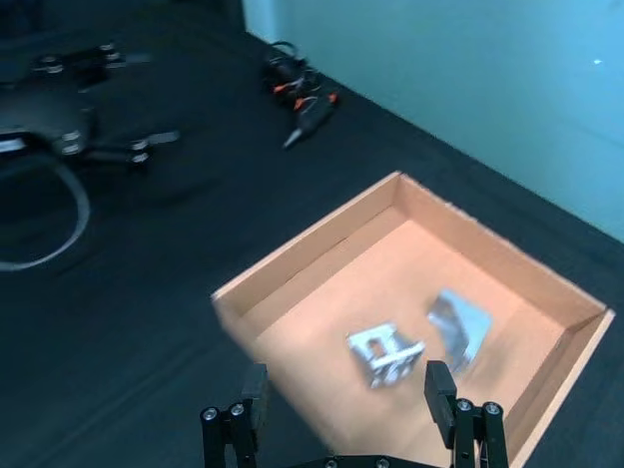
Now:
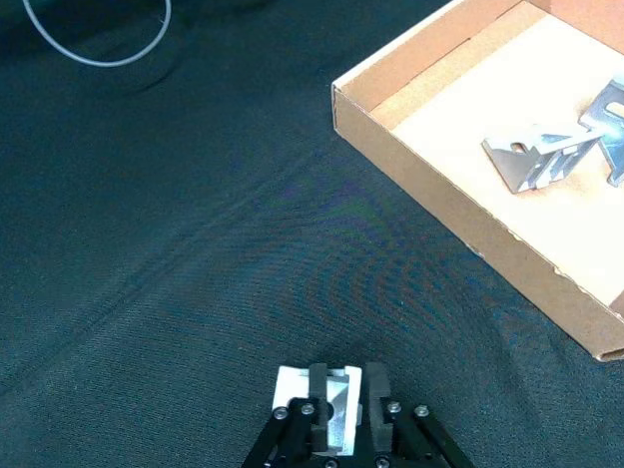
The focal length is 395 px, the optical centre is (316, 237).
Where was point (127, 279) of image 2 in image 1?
out of view
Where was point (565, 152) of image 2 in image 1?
[399, 361]
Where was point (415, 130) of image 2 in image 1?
[292, 323]
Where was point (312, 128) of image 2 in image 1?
[202, 319]
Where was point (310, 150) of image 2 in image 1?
[197, 341]
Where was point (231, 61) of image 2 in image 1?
[141, 250]
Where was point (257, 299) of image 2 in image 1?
out of view
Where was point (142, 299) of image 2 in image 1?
out of view
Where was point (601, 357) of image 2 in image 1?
out of view
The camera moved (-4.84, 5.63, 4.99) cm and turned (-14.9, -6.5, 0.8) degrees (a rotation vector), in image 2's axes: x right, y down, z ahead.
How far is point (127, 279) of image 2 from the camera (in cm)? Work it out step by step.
Match in image 1: out of view, so can't triangulate
Estimated depth ≈ 22.3 cm
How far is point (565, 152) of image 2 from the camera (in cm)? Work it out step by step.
Match in image 1: (399, 361)
Lens distortion: small
With the camera's turn undone = (399, 361) rotated by (14.9, 6.5, -0.8) degrees = (443, 255)
Disparity in x = 443 - 565 = -122 px
Pixels from centre = 443 - 316 = 127 px
Depth = (focal length × move right - pixels from centre × move ahead) / disparity = (395 × (-4.84) - 127 × 4.99) / (-122) = (-1911.8 - 633.73) / (-122) = -2545.53 / (-122) = 20.9 cm
